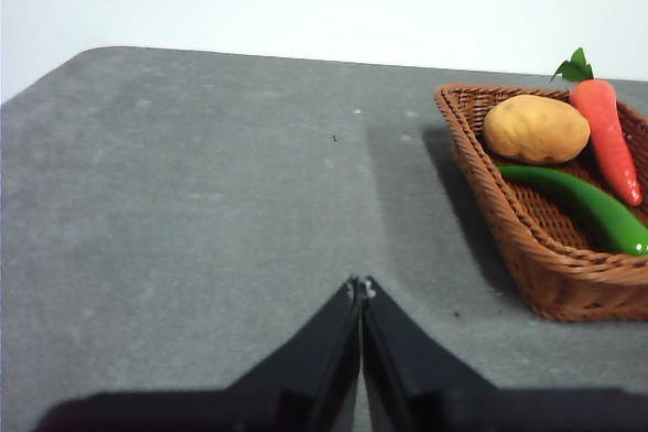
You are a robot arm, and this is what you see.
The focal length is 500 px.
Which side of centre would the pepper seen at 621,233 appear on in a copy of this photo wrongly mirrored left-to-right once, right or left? left
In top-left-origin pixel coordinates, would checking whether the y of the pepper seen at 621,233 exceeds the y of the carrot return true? yes
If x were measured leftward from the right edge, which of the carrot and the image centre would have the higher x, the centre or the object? the centre
